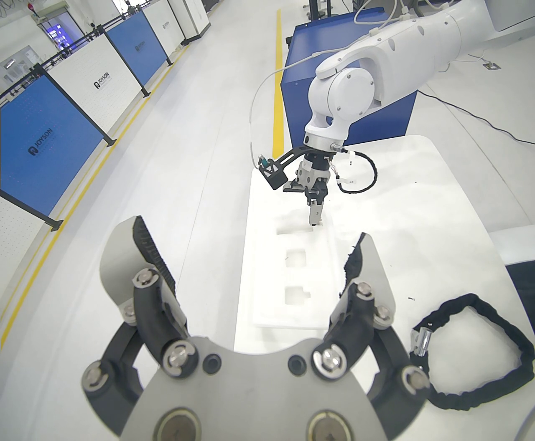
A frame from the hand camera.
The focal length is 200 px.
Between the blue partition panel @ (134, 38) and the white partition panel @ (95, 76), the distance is 135.0 centimetres.
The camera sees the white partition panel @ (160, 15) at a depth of 403.8 centimetres.
